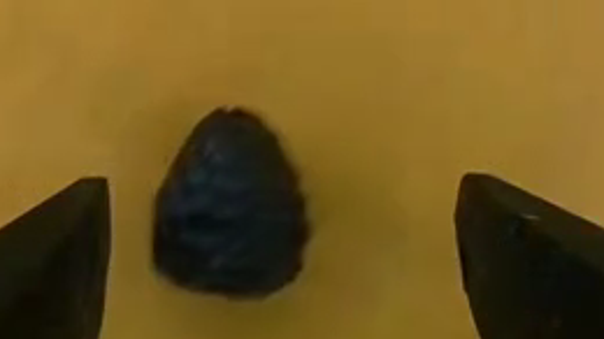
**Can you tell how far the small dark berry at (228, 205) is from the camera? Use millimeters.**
roughly 109 mm

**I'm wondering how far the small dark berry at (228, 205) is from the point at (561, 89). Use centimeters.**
roughly 5.8 cm

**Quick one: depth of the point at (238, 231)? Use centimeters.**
roughly 11.0 cm

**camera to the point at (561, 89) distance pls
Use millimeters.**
roughly 127 mm

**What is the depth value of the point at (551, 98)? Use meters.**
roughly 0.127 m

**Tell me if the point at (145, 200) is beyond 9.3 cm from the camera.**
yes

